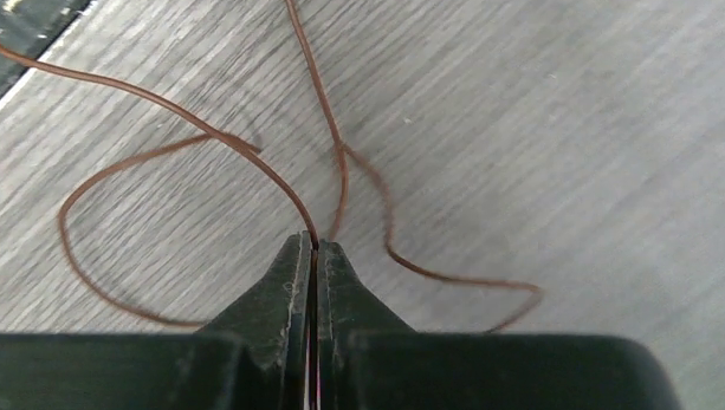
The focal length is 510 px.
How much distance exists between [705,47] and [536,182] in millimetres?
67

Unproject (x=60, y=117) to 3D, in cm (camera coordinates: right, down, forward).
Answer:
(-8.4, -2.4, 13.5)

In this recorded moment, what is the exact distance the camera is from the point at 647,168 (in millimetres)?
186

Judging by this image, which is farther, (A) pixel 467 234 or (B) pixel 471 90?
(A) pixel 467 234

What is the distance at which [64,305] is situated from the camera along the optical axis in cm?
15.9

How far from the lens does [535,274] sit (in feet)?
0.644

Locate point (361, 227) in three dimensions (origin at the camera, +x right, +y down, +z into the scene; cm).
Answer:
(-0.1, 0.7, 17.1)

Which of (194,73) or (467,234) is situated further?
(467,234)

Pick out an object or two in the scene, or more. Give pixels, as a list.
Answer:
- dark brown cable (193, 119)

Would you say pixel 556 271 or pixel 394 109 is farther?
pixel 556 271

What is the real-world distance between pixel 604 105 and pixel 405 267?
8.5 cm

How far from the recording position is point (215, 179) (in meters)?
0.152

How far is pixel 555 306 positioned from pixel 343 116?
117 mm

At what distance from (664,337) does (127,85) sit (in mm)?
231

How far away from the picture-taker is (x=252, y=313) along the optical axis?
87 millimetres

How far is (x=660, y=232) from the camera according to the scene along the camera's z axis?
0.659 feet

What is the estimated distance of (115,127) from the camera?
139mm

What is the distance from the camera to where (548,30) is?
0.156 metres
